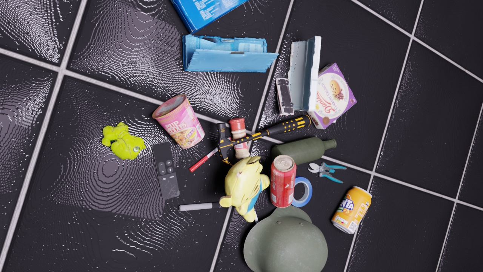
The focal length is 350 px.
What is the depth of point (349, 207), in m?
1.085
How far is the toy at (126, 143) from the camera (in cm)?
81.7
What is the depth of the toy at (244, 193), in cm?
89.7
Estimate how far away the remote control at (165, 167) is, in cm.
88.1
